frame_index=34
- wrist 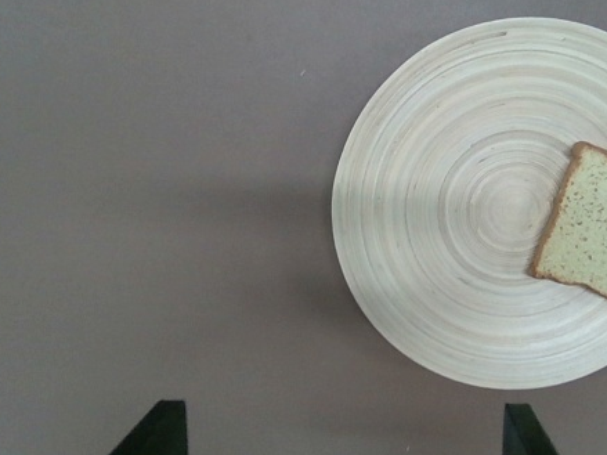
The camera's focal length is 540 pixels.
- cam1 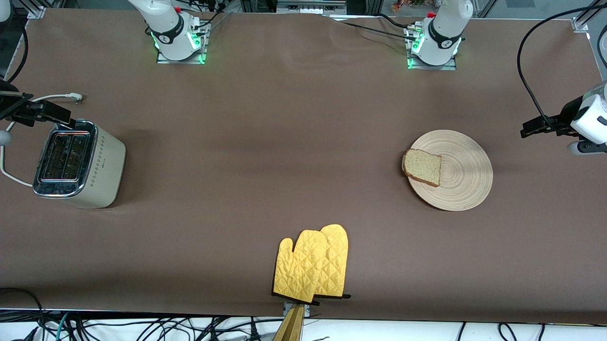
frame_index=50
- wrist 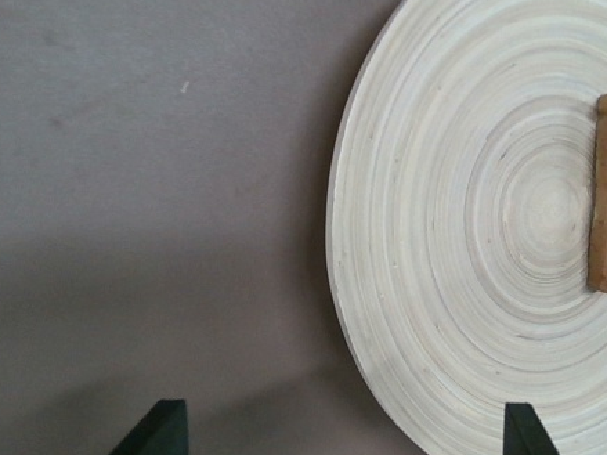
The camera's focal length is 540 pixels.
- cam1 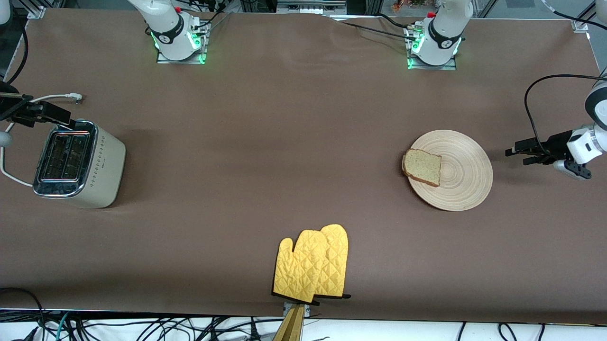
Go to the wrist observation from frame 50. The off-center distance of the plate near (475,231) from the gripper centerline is 2 inches right.
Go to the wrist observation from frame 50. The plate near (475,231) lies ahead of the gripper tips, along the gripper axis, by 5 inches.
